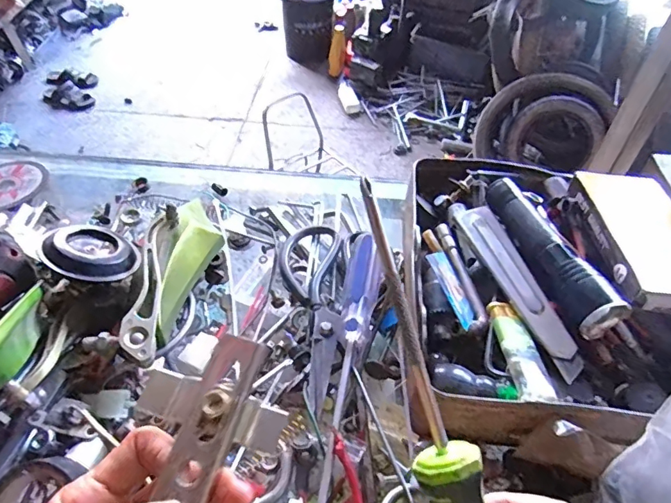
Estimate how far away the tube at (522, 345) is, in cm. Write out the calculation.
Endpoints: (496, 301), (540, 401)
True span ≈ 7.4 cm
Span in pixels = √((540 - 496)² + (401 - 301)²) = 109 px
Focal length ≈ 490 px
Depth = focal length · true span / span in pixels = 490 · 7.4 / 109 = 33.3 cm
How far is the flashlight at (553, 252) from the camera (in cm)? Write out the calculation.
Endpoints: (486, 190), (616, 325)
True span ≈ 14.2 cm
Span in pixels = √((616 - 486)² + (325 - 190)²) = 187 px
Depth = focal length · true span / span in pixels = 490 · 14.2 / 187 = 37.2 cm
